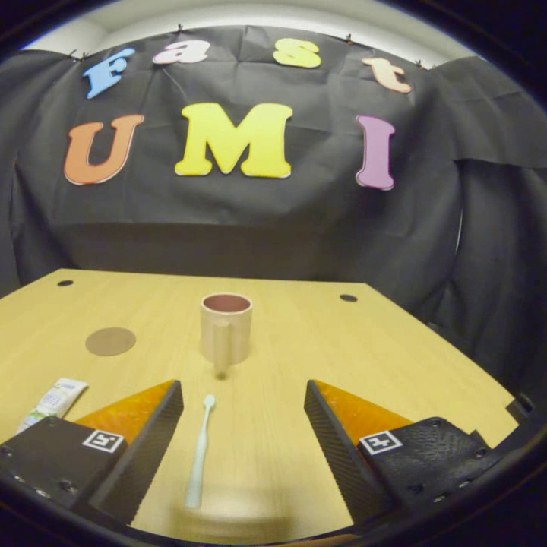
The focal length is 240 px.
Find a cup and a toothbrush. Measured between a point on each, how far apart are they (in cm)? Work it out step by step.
Cup: pixel (226, 327), depth ≈ 29.4 cm
Toothbrush: pixel (199, 451), depth ≈ 18.3 cm
Difference across the image ≈ 13.0 cm
Depth difference = 29.4 − 18.3 = 11.1 cm
Distance = √(difference across the image² + depth difference²) = √(13.0² + 11.1²) = 17.1 cm
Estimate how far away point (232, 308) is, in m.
0.377
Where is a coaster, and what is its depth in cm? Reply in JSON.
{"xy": [109, 341], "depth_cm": 36.3}
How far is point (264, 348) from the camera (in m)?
0.392
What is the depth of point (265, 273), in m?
0.770
